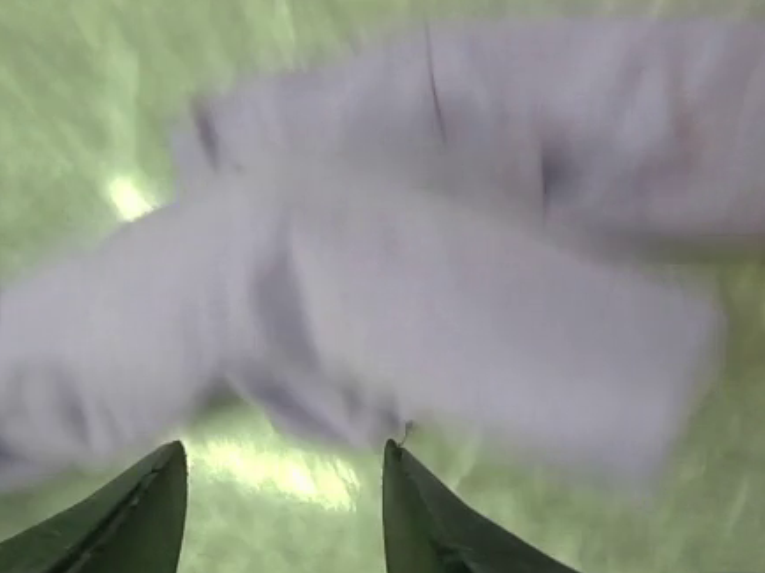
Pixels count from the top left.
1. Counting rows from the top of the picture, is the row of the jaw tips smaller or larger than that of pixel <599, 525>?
Smaller
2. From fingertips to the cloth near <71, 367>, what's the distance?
About 23.9 cm
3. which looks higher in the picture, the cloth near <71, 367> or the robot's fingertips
The cloth near <71, 367>
